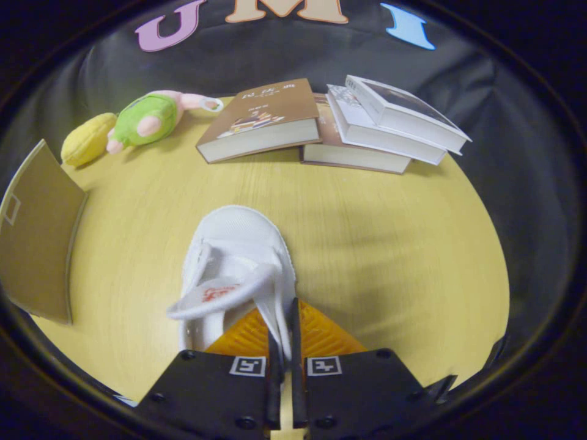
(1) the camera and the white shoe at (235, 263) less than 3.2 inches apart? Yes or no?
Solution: No.
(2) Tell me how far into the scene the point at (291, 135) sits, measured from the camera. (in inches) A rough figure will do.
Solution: 9
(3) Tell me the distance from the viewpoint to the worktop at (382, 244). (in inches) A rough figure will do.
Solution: 8
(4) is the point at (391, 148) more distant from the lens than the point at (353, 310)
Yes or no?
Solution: Yes.
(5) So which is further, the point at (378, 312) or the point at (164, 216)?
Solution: point at (164, 216)
